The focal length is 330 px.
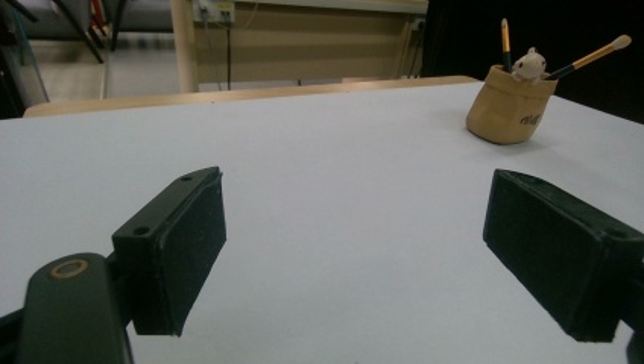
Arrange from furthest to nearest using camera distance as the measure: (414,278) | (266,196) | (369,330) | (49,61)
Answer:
(49,61), (266,196), (414,278), (369,330)

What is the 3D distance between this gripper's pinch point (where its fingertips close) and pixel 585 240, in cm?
6.4

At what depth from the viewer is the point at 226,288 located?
18.0cm

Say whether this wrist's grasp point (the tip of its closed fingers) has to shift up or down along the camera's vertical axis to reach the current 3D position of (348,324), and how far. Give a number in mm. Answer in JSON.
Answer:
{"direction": "down", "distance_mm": 67}

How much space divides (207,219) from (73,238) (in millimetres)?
160

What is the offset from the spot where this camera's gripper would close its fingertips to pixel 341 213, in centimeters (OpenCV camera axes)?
(0.5, 1.7, 13.3)

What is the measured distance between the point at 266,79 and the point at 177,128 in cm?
139.7

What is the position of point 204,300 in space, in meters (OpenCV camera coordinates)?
(-0.061, 0.063, 0.173)

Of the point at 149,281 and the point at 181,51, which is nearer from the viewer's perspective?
the point at 149,281

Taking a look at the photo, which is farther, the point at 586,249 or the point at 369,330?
the point at 369,330

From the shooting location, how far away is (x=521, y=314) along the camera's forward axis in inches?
7.23

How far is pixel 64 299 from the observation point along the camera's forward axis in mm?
54

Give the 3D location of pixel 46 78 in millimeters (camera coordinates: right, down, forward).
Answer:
(-1945, -734, 2316)

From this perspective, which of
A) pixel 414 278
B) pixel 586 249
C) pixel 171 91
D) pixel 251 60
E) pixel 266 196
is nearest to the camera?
pixel 586 249

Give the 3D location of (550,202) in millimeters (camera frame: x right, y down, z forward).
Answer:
(53, 5, 76)

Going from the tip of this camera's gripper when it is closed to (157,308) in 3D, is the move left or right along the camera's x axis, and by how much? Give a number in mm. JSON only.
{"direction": "left", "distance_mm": 45}

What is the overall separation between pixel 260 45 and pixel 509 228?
1623mm

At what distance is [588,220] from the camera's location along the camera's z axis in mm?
67

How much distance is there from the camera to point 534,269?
0.080m

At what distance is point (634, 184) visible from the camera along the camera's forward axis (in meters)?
0.334

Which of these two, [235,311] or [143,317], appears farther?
[235,311]

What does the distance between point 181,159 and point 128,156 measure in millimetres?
44

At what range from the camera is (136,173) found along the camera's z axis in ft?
0.849

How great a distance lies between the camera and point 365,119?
408 millimetres

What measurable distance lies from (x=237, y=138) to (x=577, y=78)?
1.068m

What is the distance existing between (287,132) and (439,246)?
0.648 feet

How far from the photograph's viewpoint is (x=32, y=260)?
181 mm
